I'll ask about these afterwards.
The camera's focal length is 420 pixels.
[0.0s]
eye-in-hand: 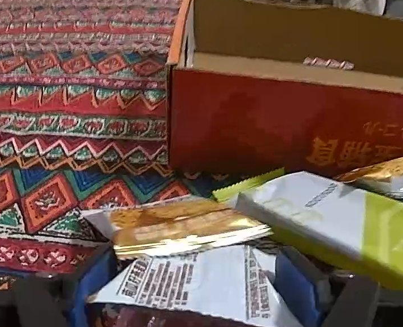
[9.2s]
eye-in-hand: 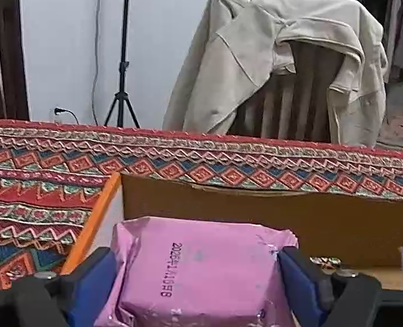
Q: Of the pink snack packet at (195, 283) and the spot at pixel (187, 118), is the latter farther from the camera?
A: yes
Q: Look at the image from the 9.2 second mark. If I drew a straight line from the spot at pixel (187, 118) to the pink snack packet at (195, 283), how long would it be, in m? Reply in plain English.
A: I get 0.995 meters.
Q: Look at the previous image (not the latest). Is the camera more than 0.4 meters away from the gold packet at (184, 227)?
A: no
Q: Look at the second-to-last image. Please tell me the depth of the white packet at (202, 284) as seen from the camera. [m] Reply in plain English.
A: The depth is 0.134 meters.
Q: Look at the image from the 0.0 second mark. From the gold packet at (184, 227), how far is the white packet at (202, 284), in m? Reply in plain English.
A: It comes to 0.043 meters.
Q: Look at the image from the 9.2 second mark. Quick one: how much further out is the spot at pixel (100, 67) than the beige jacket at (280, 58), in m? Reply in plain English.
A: Just about 0.602 meters.
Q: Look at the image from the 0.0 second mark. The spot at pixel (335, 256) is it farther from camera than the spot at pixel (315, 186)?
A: no
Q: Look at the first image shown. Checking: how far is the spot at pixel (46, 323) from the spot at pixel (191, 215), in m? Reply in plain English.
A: I get 0.113 meters.
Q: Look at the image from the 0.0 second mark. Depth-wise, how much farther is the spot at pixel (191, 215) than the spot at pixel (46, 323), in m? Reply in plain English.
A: It's 0.110 meters farther away.
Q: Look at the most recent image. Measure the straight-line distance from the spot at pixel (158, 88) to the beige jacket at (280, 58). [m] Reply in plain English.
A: They're about 0.810 meters apart.
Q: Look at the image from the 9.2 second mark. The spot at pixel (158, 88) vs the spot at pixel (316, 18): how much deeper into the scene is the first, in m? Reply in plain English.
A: About 0.743 meters further away.
